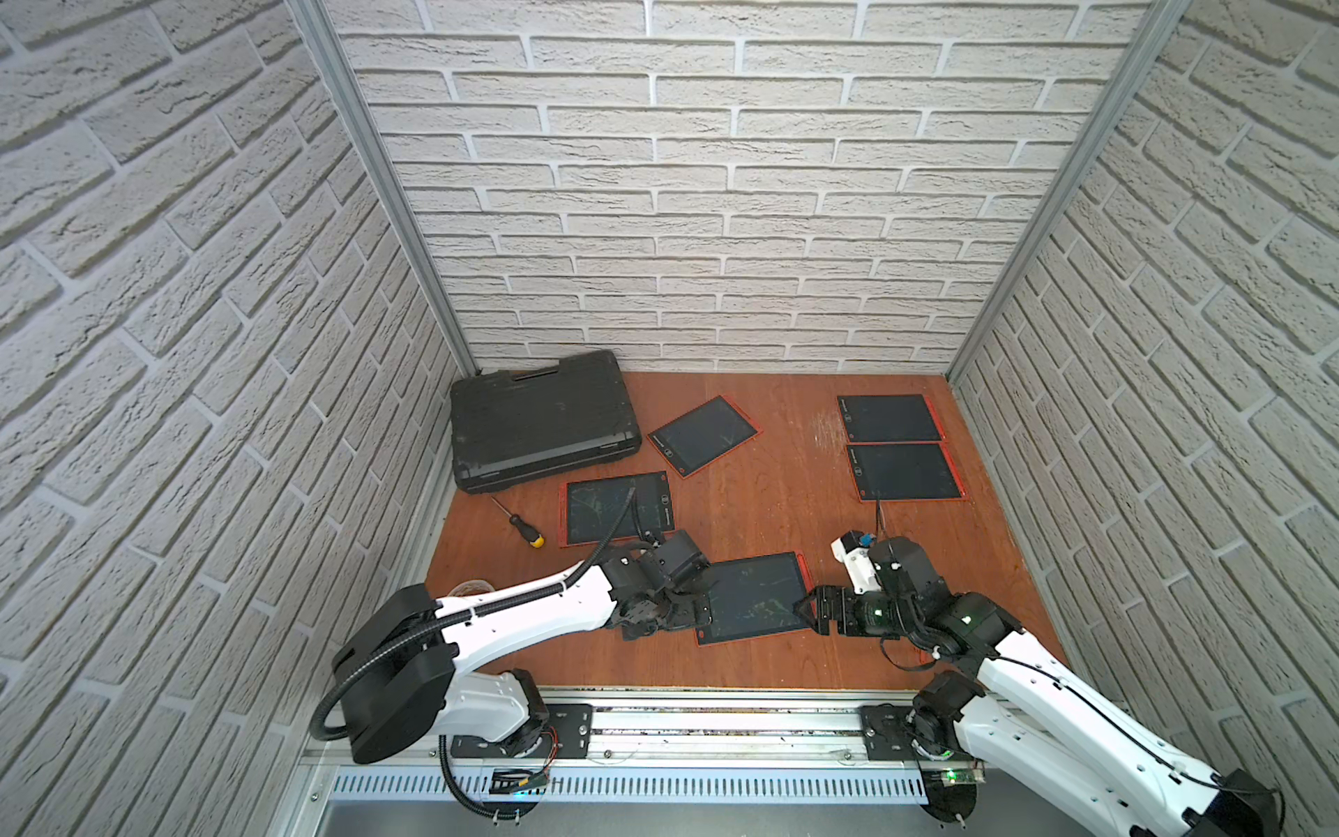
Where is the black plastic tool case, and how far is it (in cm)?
(569, 416), 105.7 cm
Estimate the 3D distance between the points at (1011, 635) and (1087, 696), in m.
0.08
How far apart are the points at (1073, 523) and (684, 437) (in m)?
0.73
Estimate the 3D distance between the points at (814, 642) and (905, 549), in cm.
30.8
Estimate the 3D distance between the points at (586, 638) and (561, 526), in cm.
21.8
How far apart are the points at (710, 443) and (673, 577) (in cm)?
48.7
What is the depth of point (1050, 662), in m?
0.52
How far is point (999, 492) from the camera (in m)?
1.09
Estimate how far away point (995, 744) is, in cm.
59.4
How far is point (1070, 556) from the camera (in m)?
0.89
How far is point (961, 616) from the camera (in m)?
0.57
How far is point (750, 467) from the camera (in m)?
1.07
